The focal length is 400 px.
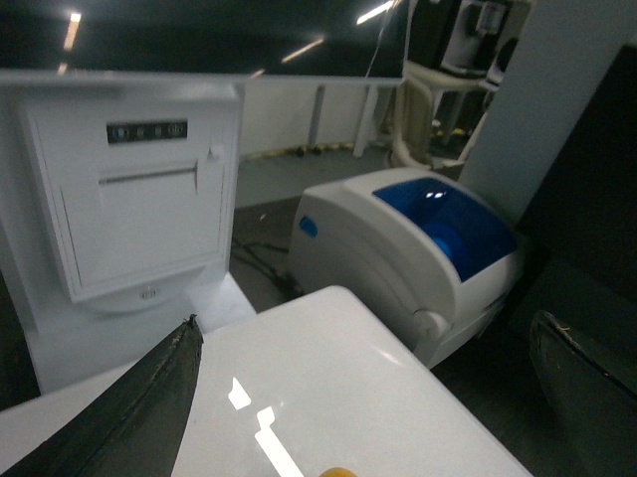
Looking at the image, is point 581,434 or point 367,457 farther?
point 367,457

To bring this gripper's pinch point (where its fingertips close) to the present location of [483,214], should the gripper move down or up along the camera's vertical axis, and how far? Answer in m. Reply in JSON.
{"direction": "up", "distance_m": 0.066}

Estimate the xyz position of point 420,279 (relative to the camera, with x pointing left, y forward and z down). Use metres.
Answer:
(-0.089, 0.390, 0.031)

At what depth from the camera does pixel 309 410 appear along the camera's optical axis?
0.32 metres

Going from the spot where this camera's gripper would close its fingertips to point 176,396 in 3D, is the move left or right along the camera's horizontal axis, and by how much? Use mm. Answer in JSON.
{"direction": "left", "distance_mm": 42}

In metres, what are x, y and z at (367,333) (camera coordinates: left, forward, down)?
(-0.036, 0.378, 0.081)

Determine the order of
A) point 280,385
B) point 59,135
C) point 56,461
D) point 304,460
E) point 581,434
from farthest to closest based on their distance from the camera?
1. point 280,385
2. point 304,460
3. point 59,135
4. point 581,434
5. point 56,461

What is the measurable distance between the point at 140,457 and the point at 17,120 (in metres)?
0.24

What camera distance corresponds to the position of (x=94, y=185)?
0.830 ft

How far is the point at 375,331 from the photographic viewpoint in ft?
1.24

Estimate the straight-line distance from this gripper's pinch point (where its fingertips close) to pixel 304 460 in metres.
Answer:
0.23

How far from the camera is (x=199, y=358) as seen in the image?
0.10 meters

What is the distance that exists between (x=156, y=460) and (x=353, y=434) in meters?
0.26

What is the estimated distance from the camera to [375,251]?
16.45 inches

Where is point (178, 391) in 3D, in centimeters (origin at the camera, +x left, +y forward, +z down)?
(3.3, 8.6, 3.1)

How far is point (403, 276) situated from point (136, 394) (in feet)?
1.13

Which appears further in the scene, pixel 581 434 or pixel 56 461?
pixel 581 434

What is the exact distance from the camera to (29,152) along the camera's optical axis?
0.733 ft

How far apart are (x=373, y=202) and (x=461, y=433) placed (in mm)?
232

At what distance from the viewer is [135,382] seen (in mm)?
76

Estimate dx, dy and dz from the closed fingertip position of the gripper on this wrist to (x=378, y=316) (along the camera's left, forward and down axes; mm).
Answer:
(-45, 334, 52)

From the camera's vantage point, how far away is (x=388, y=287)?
41.5 centimetres

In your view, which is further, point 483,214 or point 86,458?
point 483,214

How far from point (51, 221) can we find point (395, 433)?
29.0 cm

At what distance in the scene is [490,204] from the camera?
530 mm

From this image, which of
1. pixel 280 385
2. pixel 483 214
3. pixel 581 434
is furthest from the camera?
pixel 483 214

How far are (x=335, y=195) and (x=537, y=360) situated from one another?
36.4 cm
